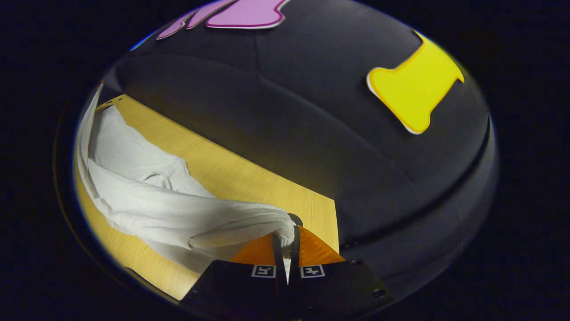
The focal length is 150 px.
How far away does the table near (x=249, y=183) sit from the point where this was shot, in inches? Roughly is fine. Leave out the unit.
12
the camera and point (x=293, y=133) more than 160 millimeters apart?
Yes.
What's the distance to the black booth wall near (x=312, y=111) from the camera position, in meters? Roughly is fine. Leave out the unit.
0.20
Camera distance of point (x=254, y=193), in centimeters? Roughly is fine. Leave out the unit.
29
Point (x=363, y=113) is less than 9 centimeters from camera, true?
No.
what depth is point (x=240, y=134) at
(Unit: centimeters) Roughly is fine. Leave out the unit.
29
